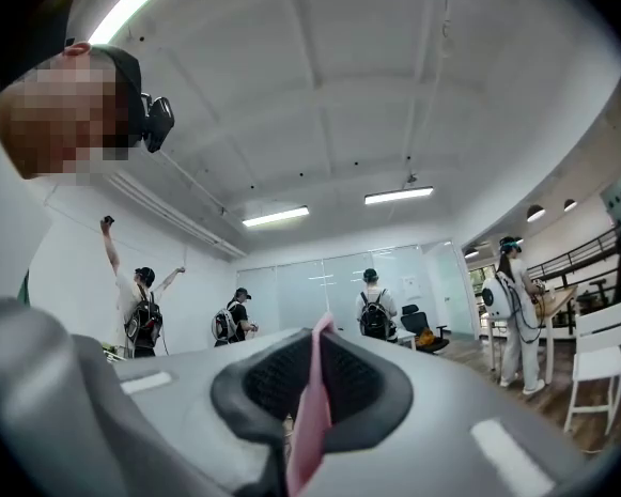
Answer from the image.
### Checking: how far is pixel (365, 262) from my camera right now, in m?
3.414 m from the camera.

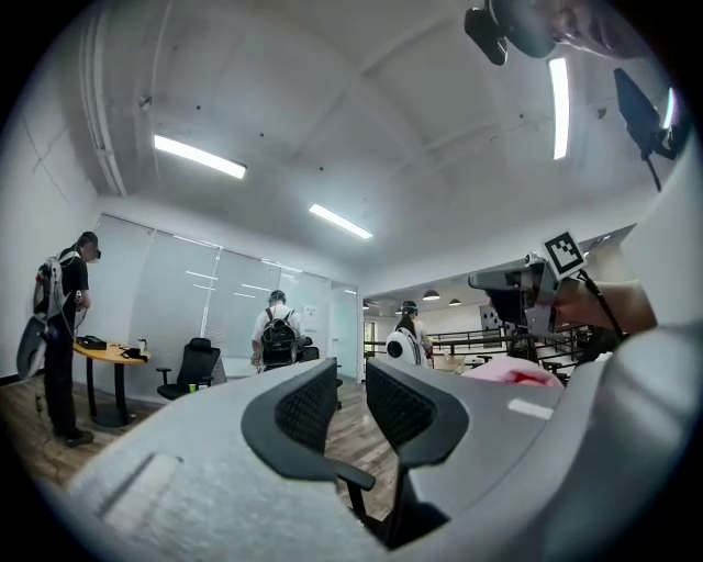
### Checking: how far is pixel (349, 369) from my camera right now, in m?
3.766 m from the camera.

